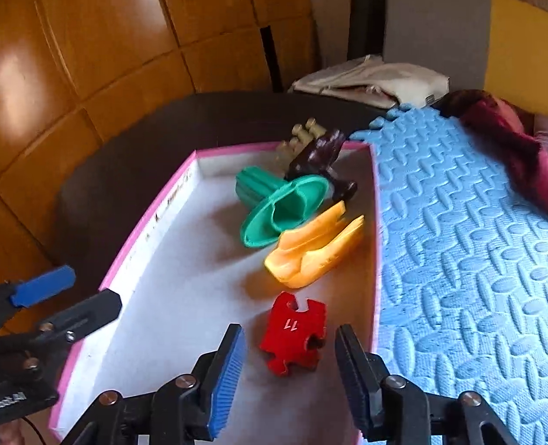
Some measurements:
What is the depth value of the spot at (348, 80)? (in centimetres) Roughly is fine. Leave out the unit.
55

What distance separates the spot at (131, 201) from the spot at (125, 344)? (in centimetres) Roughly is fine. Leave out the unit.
23

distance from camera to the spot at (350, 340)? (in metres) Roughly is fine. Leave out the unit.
0.10

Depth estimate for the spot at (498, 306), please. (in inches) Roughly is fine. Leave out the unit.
5

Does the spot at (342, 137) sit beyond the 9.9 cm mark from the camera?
Yes

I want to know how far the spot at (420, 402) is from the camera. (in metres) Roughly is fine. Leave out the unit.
0.06

